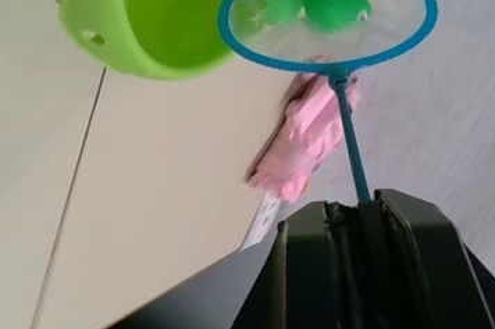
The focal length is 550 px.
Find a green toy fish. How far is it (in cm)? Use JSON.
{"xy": [333, 3], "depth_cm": 19.6}
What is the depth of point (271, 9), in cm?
19.7
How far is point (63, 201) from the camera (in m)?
0.33
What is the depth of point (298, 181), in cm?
60.2
